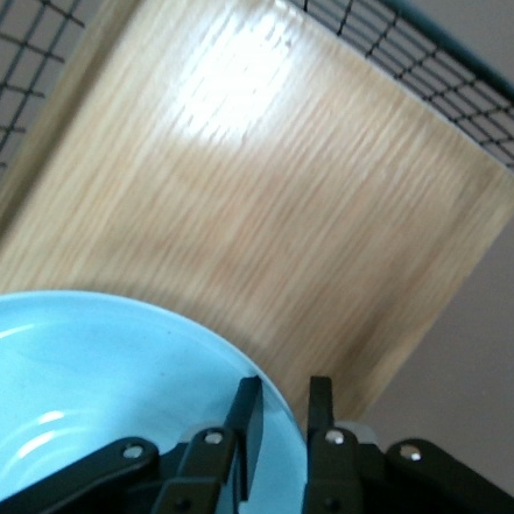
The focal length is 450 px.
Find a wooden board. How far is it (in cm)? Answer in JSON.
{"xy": [219, 169], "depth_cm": 15.2}
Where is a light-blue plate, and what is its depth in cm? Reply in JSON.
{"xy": [54, 374], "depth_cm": 15.1}
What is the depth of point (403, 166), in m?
0.156
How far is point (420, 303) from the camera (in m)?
0.166
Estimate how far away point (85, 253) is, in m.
0.155
